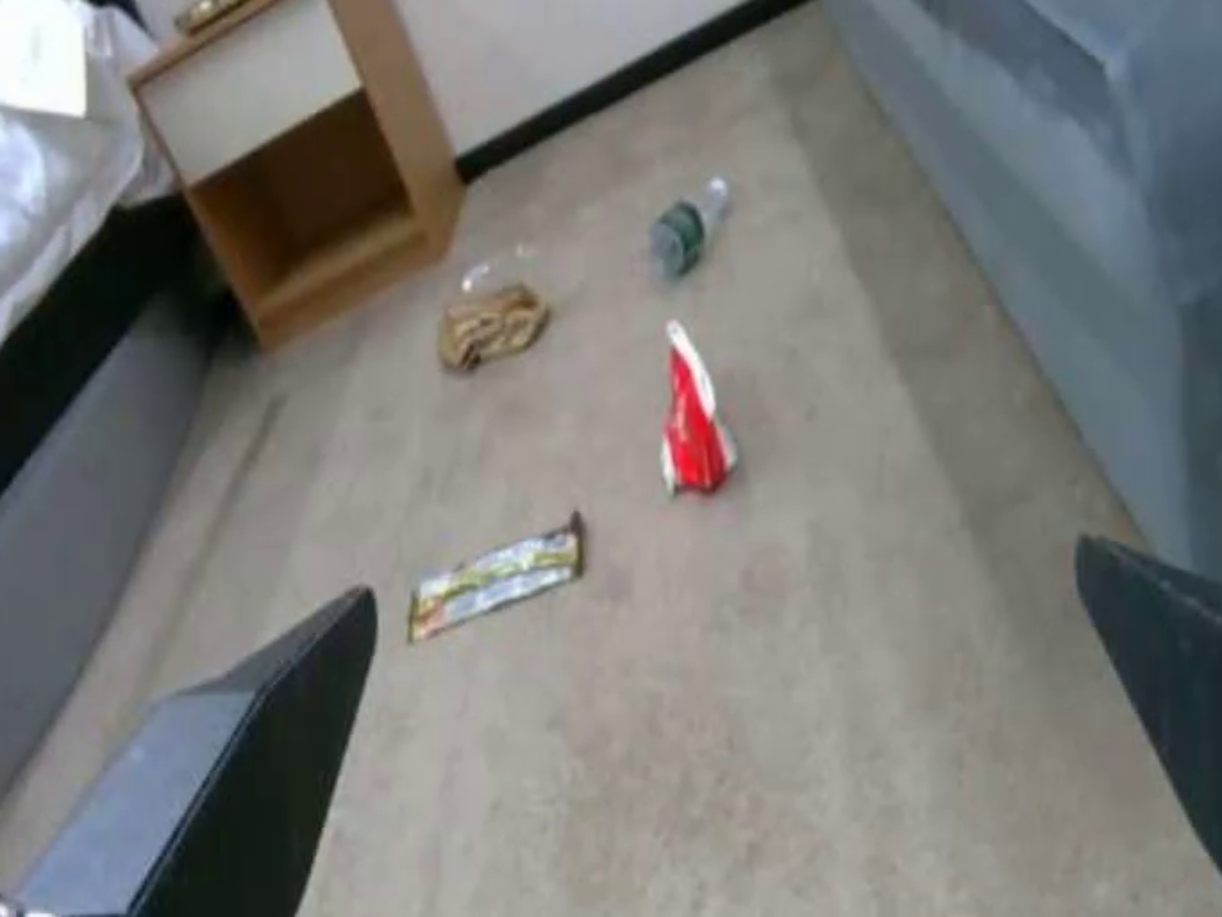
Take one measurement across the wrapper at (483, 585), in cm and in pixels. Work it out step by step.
True size ≈ 20.2 cm
Edge pixels: (410, 618), (582, 543)
Size in pixels = √((582 - 410)² + (618 - 543)²) = 188 px
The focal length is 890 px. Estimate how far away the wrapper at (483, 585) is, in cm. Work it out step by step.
Distance = focal length × true size / size in pixels = 890 × 20.2 / 188 = 95.6 cm
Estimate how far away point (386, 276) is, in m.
1.710
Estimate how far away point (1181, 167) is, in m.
0.421
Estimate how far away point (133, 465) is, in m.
1.418
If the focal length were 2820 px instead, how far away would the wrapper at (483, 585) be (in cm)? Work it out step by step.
Distance = focal length × true size / size in pixels = 2820 × 20.2 / 188 = 303.0 cm
